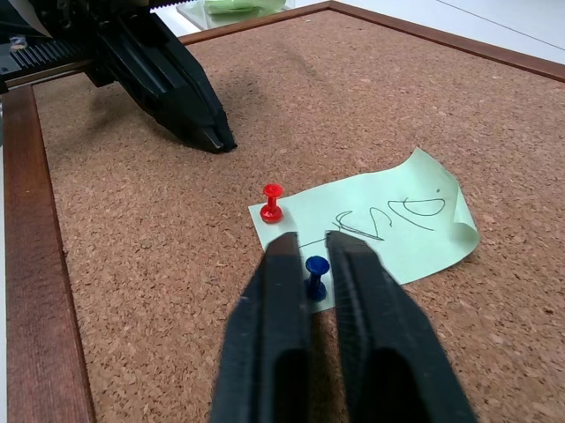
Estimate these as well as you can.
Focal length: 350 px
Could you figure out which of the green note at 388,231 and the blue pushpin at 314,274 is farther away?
the green note

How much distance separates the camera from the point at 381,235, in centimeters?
around 11.9 cm

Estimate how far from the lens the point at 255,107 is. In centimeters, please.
around 19.3 cm

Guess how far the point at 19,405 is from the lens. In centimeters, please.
around 8.6 cm

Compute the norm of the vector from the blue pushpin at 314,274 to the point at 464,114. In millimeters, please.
around 135 mm

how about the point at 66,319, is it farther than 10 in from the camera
nope

